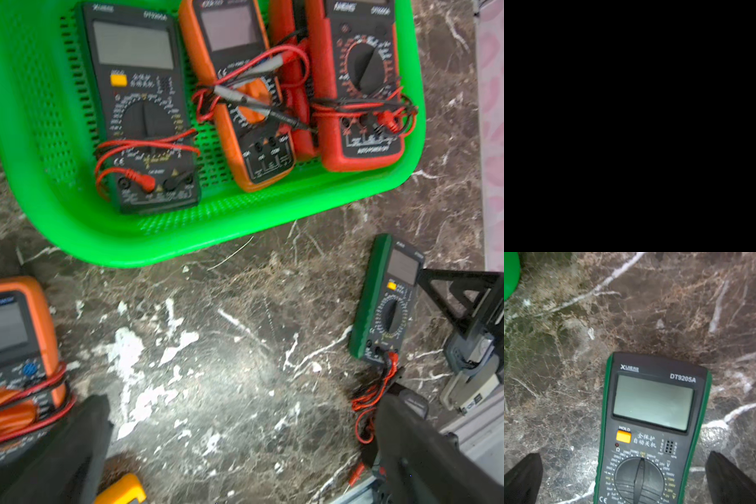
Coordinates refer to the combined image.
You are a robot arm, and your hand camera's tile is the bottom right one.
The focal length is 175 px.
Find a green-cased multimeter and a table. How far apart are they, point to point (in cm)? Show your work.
Green-cased multimeter: at (651, 421), depth ≈ 14.8 cm
Table: at (754, 316), depth ≈ 14.8 cm
Difference in the image plane ≈ 12.0 cm
Depth difference = 14.8 - 14.8 = 0.0 cm
Distance = √(difference in the image plane² + depth difference²) = √(12.0² + 0.0²) = 12.0 cm
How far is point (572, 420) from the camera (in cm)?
18.9
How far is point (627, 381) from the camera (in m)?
0.147
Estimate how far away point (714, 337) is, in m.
0.155
